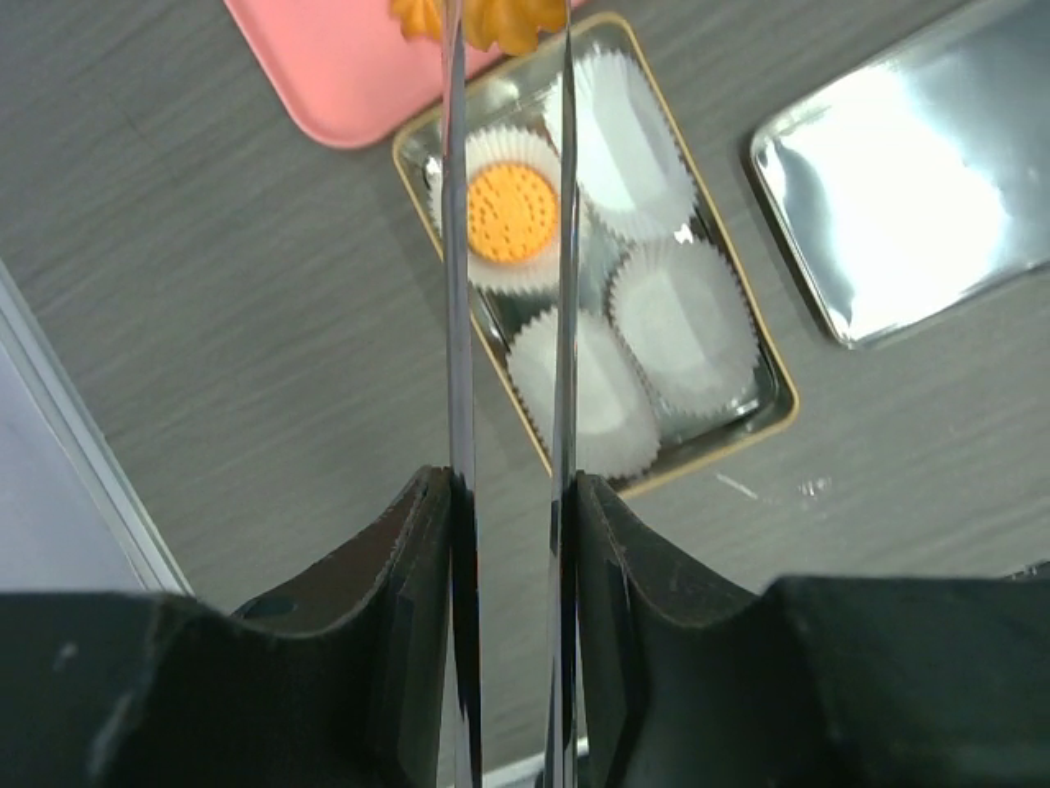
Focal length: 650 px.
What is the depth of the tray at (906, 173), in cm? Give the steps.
True span: about 12.1 cm
Edge pixels: (882, 52), (995, 284)
Span in pixels = sqrt((995 - 882)^2 + (284 - 52)^2) = 258 px
Depth = focal length * true span / span in pixels = 650 * 12.1 / 258 = 30.5 cm
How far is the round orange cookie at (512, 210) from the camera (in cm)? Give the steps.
True span: about 4.9 cm
Edge pixels: (512, 163), (512, 265)
Span in pixels = 265 - 163 = 102 px
Depth = focal length * true span / span in pixels = 650 * 4.9 / 102 = 31.2 cm
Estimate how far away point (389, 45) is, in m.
0.32
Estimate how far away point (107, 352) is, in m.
0.37
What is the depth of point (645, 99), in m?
0.29
